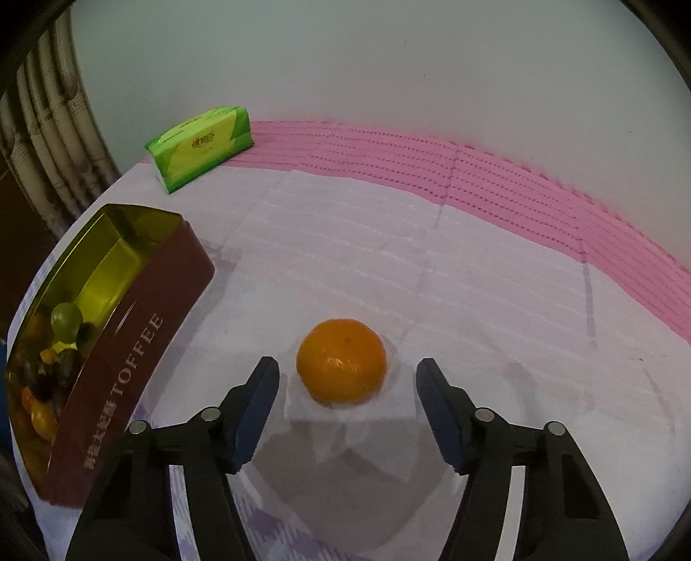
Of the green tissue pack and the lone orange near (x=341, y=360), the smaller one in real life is the lone orange.
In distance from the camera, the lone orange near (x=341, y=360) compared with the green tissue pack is closer.
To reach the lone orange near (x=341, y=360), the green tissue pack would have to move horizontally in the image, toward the right.
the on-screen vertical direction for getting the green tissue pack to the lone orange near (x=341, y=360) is down
